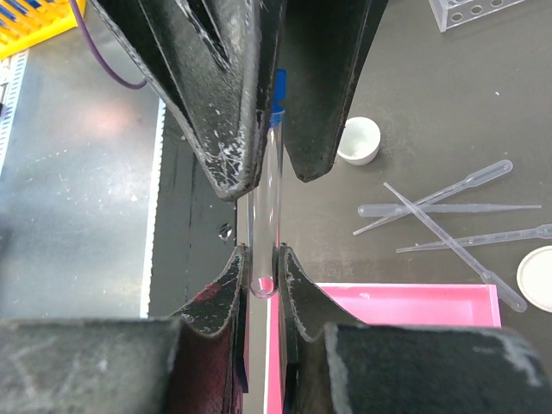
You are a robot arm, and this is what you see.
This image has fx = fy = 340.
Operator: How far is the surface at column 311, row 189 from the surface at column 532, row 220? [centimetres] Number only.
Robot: 20.5
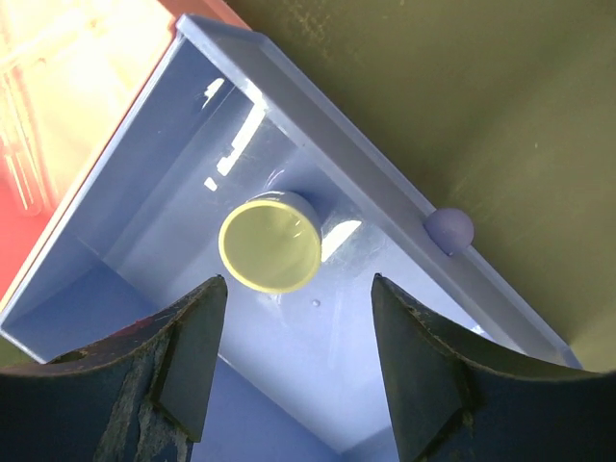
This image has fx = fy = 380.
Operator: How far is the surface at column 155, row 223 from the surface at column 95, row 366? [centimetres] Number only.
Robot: 16.0
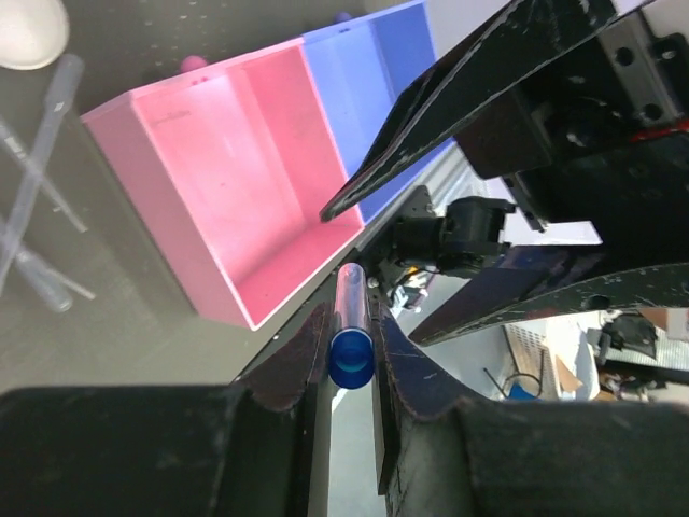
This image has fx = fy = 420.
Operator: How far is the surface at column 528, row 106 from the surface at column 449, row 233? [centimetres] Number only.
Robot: 32.0
